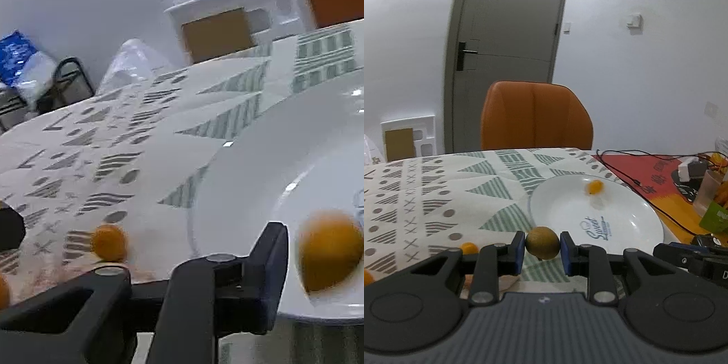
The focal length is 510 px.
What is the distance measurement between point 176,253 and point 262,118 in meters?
0.102

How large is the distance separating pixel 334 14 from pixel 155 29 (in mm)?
1308

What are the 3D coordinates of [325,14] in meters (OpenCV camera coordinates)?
(0.187, -0.223, 0.639)

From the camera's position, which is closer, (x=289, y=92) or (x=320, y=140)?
(x=320, y=140)

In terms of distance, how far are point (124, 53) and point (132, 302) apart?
1.757 m

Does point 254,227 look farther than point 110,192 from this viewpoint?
No

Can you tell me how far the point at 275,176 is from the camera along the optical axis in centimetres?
30.9

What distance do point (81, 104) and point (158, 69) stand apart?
3.810 ft

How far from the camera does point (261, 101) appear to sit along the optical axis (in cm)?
42.0

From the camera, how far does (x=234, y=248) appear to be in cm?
26.2

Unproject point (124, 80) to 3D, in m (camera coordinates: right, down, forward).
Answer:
(-0.208, -0.345, 1.772)

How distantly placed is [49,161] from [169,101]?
5.67 inches

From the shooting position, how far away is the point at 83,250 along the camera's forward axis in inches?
14.49

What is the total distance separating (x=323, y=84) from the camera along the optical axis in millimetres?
326

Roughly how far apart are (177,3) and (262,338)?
1696 millimetres

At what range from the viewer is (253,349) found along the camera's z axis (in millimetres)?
231

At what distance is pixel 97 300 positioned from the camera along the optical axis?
8.6cm

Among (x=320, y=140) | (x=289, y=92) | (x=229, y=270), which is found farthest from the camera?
(x=289, y=92)

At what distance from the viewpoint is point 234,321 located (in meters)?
0.096

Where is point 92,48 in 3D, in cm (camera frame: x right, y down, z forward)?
(-37.4, -51.4, 199.0)

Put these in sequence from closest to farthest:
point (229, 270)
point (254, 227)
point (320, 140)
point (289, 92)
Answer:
point (229, 270), point (254, 227), point (320, 140), point (289, 92)

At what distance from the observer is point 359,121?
309 mm

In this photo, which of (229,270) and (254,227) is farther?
(254,227)
